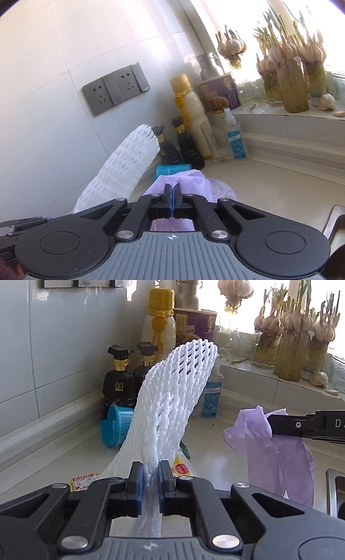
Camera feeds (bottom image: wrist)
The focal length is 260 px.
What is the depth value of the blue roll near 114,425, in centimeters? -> 36 cm
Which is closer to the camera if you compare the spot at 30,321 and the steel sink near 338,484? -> the spot at 30,321
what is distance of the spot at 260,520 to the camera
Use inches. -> 3 in
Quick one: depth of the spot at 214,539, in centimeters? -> 6 cm
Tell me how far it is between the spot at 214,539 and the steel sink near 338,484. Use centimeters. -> 43 cm
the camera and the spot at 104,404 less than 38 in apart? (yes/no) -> yes
